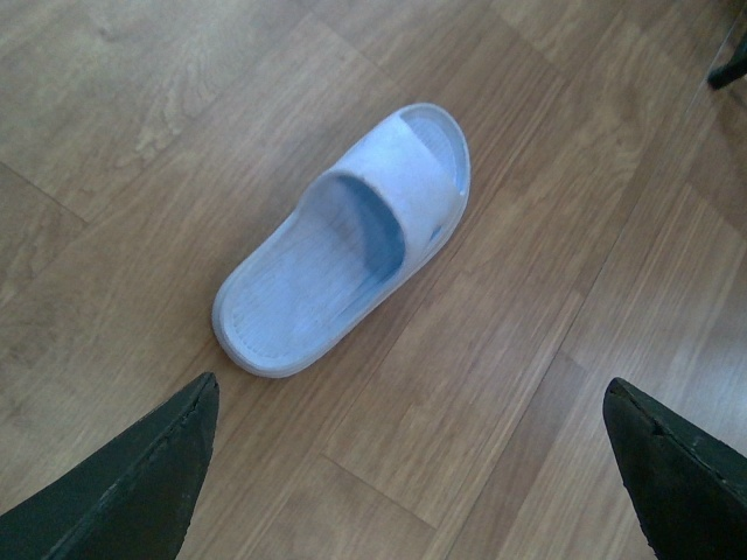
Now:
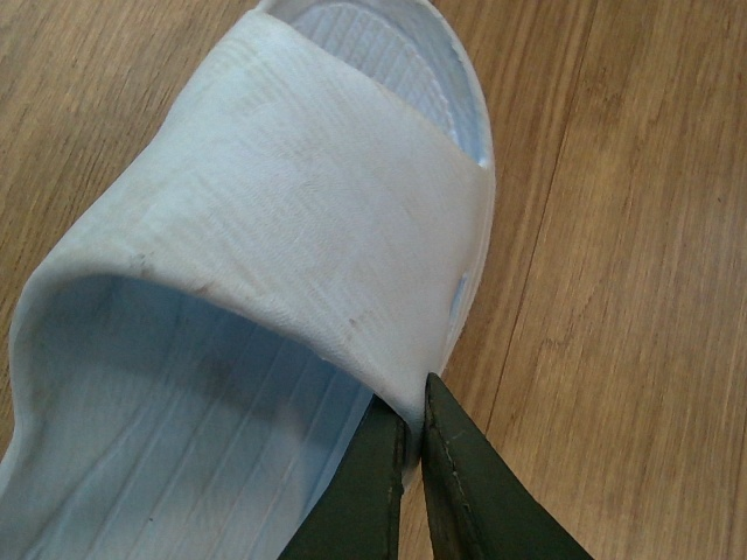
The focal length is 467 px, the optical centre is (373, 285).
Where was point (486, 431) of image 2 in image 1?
[426, 294]
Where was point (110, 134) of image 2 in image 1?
[320, 135]
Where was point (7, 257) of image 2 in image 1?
[278, 166]
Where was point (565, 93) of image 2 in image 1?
[504, 174]
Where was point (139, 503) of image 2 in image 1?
[306, 256]
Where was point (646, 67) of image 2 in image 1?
[546, 174]
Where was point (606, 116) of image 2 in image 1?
[519, 189]
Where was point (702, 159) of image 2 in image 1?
[560, 222]
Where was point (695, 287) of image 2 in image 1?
[537, 275]
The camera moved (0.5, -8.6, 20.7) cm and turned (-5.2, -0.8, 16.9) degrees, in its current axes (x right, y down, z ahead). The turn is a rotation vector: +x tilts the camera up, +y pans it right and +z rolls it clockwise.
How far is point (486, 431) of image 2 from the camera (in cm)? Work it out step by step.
In image 1: (426, 294)
Lens distortion: small
With the camera's turn undone = (426, 294) rotated by (5.2, 0.8, -16.9) degrees = (427, 235)
Disparity in y = 235 - 431 = -196 px
Pixels from centre = 235 - 285 = -50 px
Depth = (focal length * move down - pixels from centre * move ahead) / disparity = (467 * (-8.6) - (-50) * 20.7) / (-196) = (-4016.2 - (-1035)) / (-196) = -2981.2 / (-196) = 15.2 cm
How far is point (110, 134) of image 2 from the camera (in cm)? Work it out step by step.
In image 1: (320, 135)
Lens distortion: small
With the camera's turn undone = (320, 135) rotated by (5.2, 0.8, -16.9) degrees = (276, 110)
Disparity in x = 276 - 110 = 166 px
Pixels from centre = 276 - 373 = -97 px
Depth = (focal length * move right - pixels from centre * move ahead) / disparity = (467 * 0.5 - (-97) * 20.7) / 166 = (233.5 - (-2007.9)) / 166 = 2241.4 / 166 = 13.5 cm
